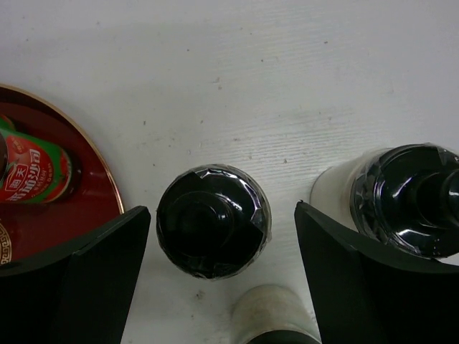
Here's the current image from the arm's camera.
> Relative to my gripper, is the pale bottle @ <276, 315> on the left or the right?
right
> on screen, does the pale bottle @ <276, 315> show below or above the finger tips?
below
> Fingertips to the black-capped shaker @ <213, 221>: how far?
4.3 cm
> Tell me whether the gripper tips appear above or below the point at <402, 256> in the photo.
above
